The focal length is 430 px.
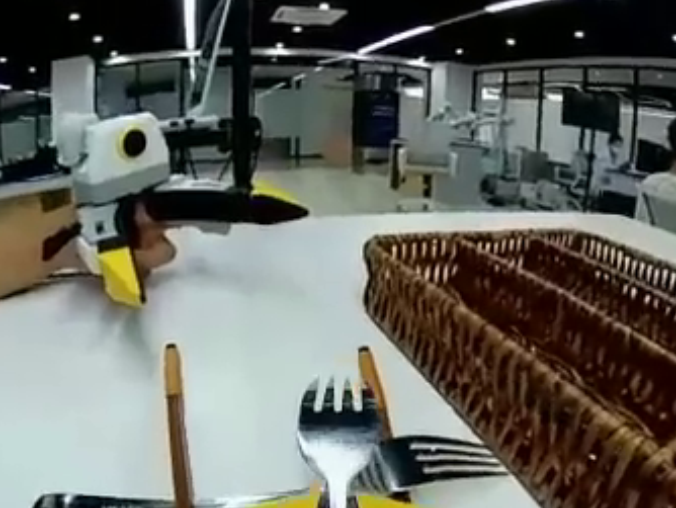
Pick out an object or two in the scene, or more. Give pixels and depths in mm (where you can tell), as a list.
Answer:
- metal utensil (138,506): 127 mm
- wicker basket (634,421)
- fork (339,440): 132 mm

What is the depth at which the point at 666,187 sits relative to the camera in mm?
1291

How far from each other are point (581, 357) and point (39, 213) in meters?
0.461

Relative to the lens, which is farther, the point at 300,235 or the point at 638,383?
the point at 300,235

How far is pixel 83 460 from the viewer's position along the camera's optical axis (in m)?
0.154

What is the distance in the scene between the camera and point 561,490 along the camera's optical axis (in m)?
0.126

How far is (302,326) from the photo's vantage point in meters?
0.294

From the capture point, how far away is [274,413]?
199mm

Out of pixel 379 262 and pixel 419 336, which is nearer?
pixel 419 336

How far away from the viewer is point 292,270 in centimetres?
40.9

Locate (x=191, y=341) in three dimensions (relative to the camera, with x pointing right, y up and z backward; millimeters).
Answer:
(-98, -56, -268)

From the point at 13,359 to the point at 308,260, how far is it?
0.297 meters

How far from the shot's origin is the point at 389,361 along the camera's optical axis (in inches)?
9.87

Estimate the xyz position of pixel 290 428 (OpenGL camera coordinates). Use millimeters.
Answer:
(-23, -82, -189)

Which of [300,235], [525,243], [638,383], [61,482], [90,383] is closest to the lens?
[61,482]

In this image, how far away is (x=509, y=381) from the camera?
0.527 feet

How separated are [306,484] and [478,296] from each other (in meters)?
0.208

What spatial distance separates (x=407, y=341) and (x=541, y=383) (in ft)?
0.376
